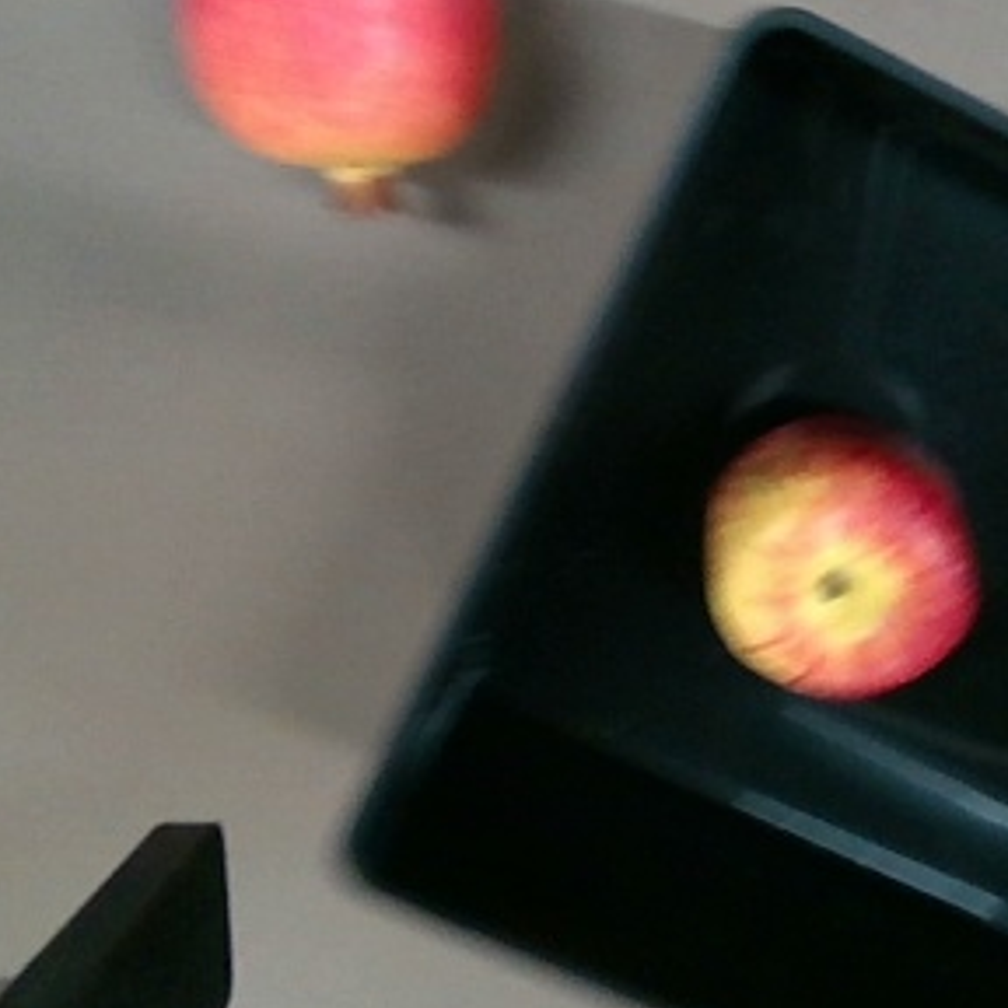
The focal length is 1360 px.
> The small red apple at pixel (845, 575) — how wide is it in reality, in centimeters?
About 7.1 centimeters
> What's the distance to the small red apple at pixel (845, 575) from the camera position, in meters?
About 0.348 meters
